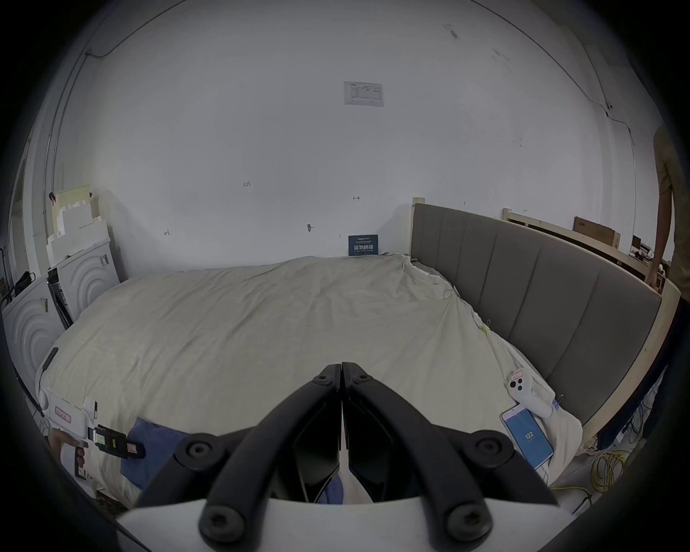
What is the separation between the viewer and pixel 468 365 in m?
0.390

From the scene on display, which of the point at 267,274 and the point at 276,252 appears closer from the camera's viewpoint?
the point at 267,274

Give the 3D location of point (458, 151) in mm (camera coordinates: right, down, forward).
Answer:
(723, -804, 1019)

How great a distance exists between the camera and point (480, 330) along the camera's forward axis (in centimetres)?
47.4

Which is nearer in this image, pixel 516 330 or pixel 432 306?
pixel 516 330

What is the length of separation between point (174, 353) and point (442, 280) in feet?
2.995

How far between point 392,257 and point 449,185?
0.626 metres

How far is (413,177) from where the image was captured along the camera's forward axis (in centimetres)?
107.3

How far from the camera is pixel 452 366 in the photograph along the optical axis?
0.394 metres

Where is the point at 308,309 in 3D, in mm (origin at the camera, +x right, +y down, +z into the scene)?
(-120, 106, 649)

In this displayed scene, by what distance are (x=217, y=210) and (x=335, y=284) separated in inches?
33.46

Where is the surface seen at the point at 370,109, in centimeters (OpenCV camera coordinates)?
(14.0, -93.2, 88.8)

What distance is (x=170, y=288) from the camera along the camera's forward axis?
31.49 inches

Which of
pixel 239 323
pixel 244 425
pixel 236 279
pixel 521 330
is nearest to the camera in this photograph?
pixel 244 425

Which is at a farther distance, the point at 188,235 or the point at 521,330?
the point at 188,235

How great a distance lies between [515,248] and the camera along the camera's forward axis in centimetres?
40.0

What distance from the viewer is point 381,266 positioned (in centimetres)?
97.2

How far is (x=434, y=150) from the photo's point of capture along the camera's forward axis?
1013mm

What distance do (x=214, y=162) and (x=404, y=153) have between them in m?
1.095

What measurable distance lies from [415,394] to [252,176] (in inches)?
46.93

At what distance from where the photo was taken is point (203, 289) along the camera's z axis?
0.788 m

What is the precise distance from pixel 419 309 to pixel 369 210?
71.4 cm

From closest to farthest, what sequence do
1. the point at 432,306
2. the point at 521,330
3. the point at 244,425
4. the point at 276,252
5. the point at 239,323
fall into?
the point at 244,425
the point at 521,330
the point at 239,323
the point at 432,306
the point at 276,252
